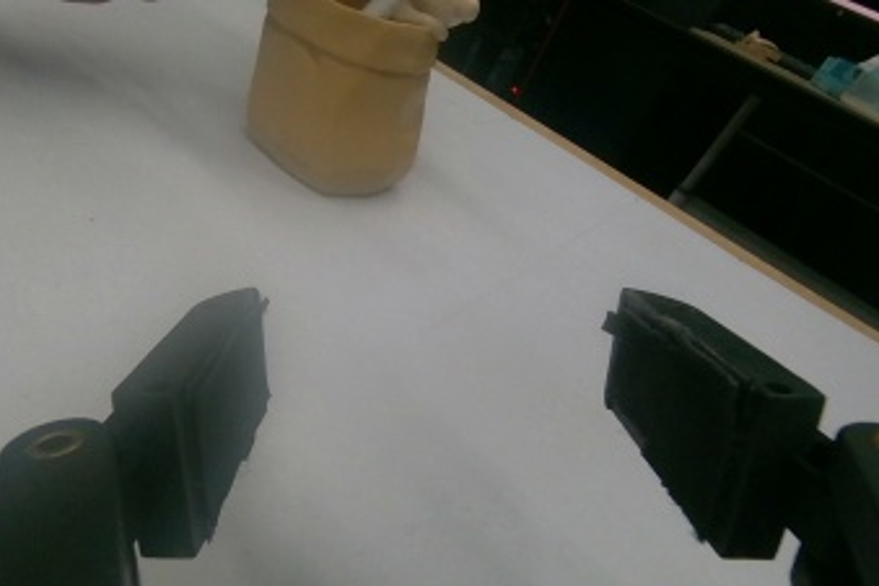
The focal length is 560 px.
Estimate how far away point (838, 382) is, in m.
0.29
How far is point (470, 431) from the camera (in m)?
0.18
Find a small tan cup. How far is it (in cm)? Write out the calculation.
Pixel: (338, 86)
Edges: (252, 80), (422, 116)
Size in the image = √((422 − 252)² + (116 − 80)²) = 174 px
Real size ≈ 7.8 cm
Distance from the camera = focal length × real size / size in the image = 560 × 7.8 / 174 = 25.1 cm
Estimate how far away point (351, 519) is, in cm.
14.2
